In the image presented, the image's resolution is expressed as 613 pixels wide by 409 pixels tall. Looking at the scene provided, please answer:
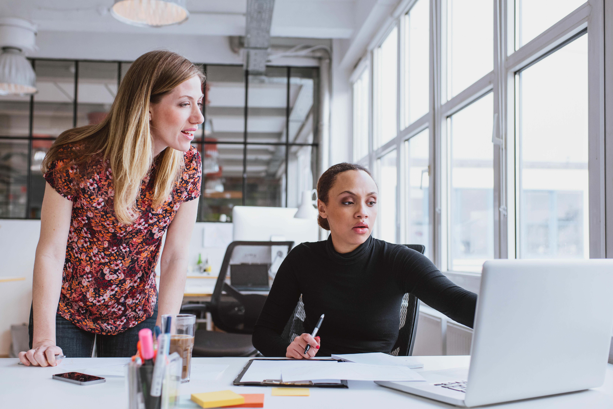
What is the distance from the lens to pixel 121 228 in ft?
4.21

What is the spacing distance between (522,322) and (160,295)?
972 mm

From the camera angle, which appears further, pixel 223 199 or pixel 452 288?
pixel 223 199

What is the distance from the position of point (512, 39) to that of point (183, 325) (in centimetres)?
211

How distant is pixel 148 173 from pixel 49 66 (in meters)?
5.56

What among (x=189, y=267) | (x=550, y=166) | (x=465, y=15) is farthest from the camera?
(x=189, y=267)

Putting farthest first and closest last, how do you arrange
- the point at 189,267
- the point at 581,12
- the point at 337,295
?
the point at 189,267
the point at 581,12
the point at 337,295

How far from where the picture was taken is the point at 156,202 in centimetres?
130

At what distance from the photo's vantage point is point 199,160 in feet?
4.80

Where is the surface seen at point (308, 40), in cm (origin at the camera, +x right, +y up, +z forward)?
(2, 197, 577)

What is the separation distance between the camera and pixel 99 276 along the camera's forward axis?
1.32 m

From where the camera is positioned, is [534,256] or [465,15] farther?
[465,15]

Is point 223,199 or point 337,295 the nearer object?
point 337,295

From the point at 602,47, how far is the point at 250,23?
11.2ft

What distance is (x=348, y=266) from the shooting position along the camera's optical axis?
1417 mm

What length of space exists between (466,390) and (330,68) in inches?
212

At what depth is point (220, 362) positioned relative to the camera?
1157 mm

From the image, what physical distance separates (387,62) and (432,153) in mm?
1637

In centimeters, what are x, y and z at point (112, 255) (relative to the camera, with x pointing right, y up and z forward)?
(-53, -14, 131)

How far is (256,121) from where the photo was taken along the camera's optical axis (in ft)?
20.3

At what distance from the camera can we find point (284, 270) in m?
1.50

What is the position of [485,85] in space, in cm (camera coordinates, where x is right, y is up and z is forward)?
(94, 62, 251)

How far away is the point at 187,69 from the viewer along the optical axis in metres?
1.26
